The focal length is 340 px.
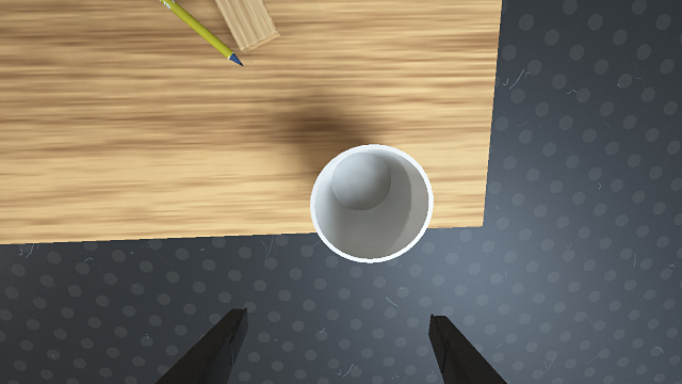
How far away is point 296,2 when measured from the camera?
10.96 inches

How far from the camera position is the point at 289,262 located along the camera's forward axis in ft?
1.113

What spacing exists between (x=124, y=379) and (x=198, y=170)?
0.816 feet

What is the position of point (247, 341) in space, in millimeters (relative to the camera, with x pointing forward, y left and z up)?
(360, 98, -157)

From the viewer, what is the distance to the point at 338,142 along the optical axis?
1.012 ft

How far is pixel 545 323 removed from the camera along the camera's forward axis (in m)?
0.369

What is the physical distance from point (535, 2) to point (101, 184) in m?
0.409

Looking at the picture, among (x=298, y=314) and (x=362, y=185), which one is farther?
(x=298, y=314)

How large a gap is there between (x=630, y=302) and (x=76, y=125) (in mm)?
571

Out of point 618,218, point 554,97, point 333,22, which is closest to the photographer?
point 333,22

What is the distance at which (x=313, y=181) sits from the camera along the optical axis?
12.47 inches

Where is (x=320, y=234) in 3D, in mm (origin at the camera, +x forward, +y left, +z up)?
(245, 15, -30)

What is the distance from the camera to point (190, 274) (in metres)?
0.338

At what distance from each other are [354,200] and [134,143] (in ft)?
0.660

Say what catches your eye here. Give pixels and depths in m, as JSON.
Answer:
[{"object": "pen", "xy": [201, 30], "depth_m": 0.274}, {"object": "cup", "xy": [371, 203], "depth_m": 0.320}]

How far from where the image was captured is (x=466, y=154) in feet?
1.036

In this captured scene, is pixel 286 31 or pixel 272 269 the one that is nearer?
pixel 286 31

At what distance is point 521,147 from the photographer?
319mm
